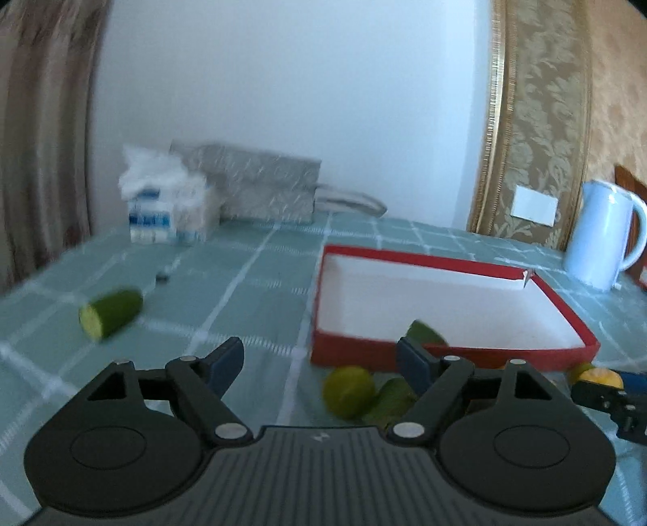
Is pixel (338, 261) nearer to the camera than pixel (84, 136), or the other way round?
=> Pixel (338, 261).
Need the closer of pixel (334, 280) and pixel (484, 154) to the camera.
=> Pixel (334, 280).
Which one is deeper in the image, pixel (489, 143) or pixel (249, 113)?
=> Pixel (249, 113).
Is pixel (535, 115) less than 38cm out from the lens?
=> No.
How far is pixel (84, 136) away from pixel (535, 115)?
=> About 147.6cm.
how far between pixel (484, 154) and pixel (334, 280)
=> About 60.1cm.
